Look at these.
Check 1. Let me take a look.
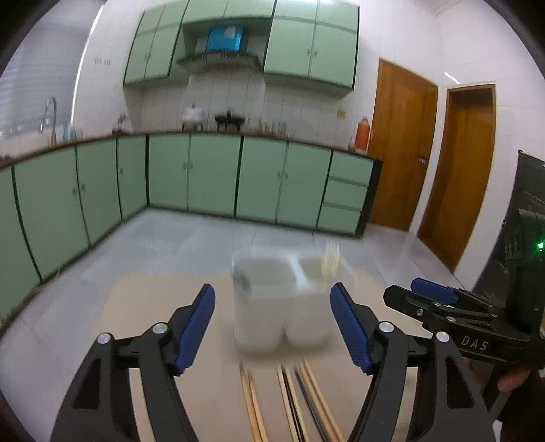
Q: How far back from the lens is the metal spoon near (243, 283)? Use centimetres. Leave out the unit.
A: 21.1
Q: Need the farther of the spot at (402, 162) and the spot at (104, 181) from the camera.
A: spot at (402, 162)
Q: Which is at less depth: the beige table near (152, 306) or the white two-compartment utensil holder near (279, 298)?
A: white two-compartment utensil holder
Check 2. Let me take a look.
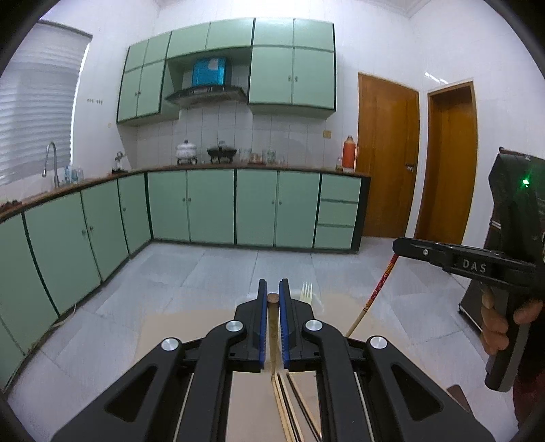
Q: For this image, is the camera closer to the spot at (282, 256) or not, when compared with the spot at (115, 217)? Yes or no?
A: No
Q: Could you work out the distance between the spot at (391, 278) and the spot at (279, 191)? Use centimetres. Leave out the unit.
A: 123.5
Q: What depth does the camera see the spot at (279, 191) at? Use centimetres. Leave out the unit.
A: 177.3
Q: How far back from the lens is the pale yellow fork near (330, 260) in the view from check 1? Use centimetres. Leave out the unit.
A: 28.8
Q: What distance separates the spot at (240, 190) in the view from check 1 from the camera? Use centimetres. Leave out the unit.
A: 175.4
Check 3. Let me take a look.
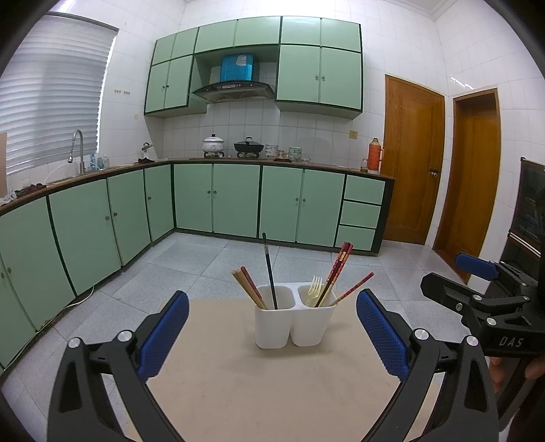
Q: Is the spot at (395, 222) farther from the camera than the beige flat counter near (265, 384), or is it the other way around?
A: spot at (395, 222)
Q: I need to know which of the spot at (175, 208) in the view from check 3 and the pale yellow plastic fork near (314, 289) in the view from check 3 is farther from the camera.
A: spot at (175, 208) in the view from check 3
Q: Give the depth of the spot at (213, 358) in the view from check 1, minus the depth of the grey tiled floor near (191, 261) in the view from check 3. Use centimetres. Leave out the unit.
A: -137.7
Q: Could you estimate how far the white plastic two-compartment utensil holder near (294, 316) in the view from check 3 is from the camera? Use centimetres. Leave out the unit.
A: 34.5
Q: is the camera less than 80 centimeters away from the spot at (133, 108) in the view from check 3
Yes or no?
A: No
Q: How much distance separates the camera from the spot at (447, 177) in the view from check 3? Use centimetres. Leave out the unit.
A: 182.5
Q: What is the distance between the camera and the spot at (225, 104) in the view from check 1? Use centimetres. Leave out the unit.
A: 188.7
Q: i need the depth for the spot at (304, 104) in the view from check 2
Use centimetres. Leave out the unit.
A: 158.0
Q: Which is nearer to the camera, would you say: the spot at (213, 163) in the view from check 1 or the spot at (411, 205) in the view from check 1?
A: spot at (213, 163) in the view from check 1
